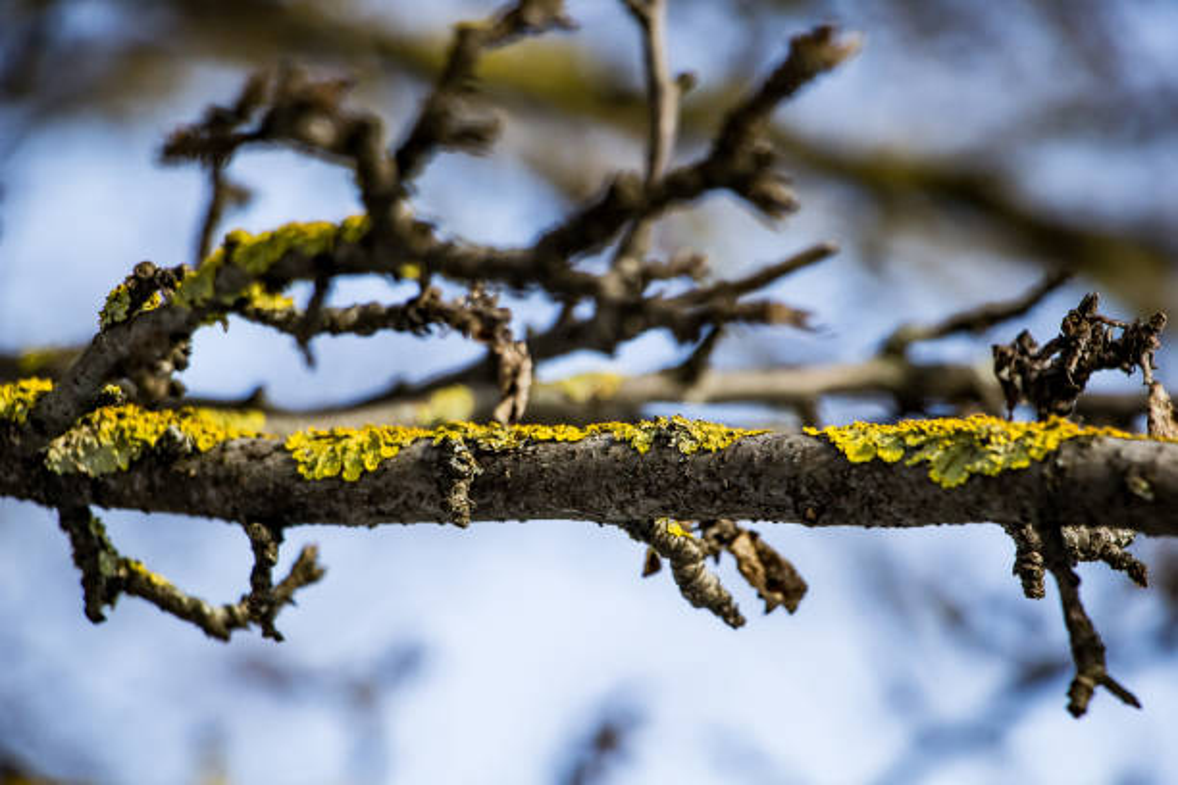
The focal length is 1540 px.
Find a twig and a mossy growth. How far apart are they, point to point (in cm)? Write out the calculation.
Twig: at (974, 316), depth ≈ 40.2 cm
Mossy growth: at (491, 439), depth ≈ 24.7 cm
Gap across the image ≈ 11.9 cm
Depth gap = 40.2 − 24.7 = 15.5 cm
Total distance = √(gap across the image² + depth gap²) = √(11.9² + 15.5²) = 19.5 cm
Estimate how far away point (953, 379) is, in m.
0.455
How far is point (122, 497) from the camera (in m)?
0.269
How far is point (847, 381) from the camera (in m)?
0.459
